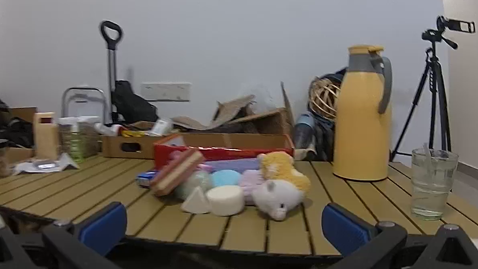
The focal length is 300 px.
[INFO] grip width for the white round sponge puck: 6 centimeters
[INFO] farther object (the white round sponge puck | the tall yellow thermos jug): the tall yellow thermos jug
